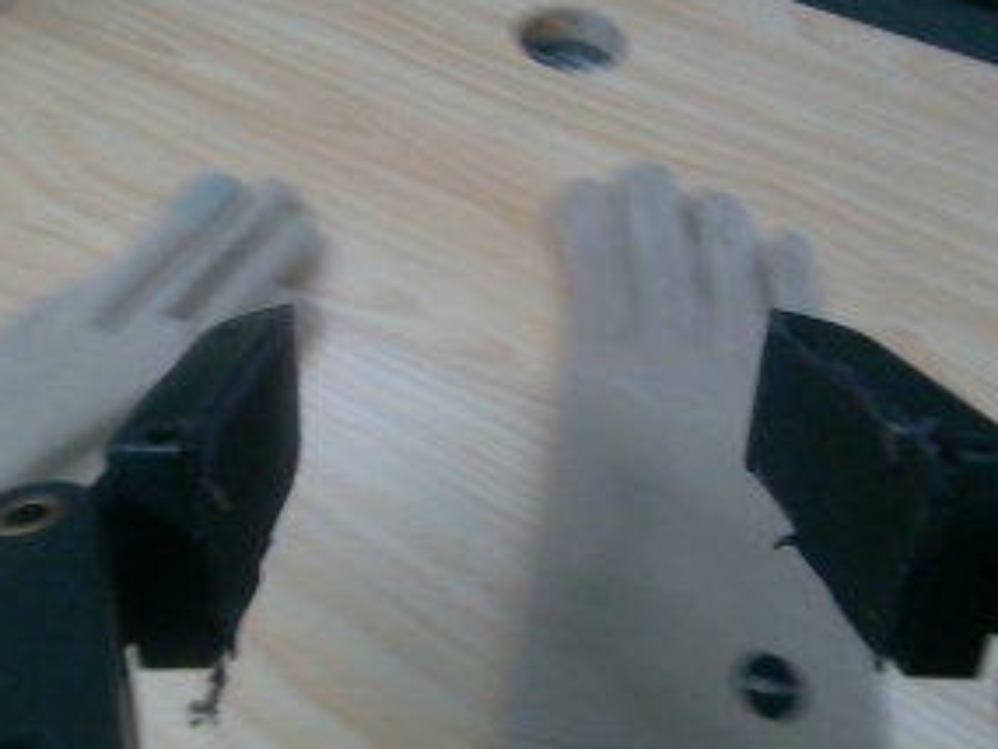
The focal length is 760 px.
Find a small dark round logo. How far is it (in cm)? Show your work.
Position in the image: (775, 687)
Edges: (740, 687), (803, 687)
Span in the image = 803 - 740 = 63 px
Actual span ≈ 1.5 cm
Distance from the camera = focal length × actual span / span in the image = 760 × 1.5 / 63 = 18.1 cm
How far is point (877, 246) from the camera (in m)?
0.274
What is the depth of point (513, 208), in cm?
28.3
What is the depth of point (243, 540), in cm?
7.9
